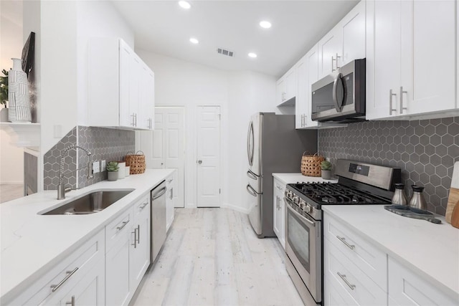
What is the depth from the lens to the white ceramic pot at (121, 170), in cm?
290.2
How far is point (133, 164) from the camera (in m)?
3.296
